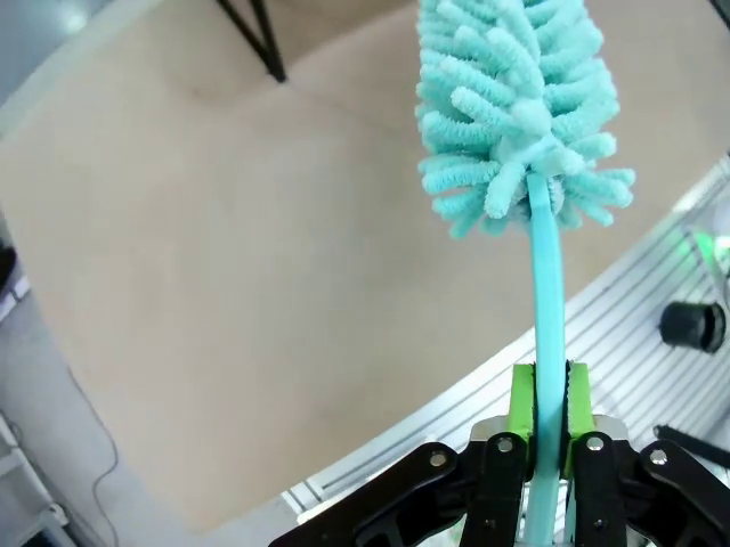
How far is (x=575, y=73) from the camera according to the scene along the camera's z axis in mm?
135

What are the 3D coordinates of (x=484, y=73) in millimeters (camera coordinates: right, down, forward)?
(42, -85, 139)

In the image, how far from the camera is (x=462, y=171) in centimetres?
14.7

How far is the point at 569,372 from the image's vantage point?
0.131 metres

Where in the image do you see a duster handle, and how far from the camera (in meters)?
(548, 285), 0.133 meters

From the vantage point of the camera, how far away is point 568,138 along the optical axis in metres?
0.135

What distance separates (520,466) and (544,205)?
0.295 ft

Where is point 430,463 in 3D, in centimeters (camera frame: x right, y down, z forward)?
(1.5, 4.4, 10.1)

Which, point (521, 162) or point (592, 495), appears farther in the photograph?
point (521, 162)

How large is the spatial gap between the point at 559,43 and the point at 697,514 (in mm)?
170

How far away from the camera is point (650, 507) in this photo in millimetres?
83

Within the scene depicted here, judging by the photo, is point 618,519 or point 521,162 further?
point 521,162

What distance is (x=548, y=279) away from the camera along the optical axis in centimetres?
13.3

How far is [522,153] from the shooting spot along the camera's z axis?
13.4 centimetres

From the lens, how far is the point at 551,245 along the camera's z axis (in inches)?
5.32

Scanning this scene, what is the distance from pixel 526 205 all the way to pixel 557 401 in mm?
72

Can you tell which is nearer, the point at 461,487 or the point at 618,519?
the point at 618,519

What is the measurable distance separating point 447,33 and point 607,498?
17.4 cm
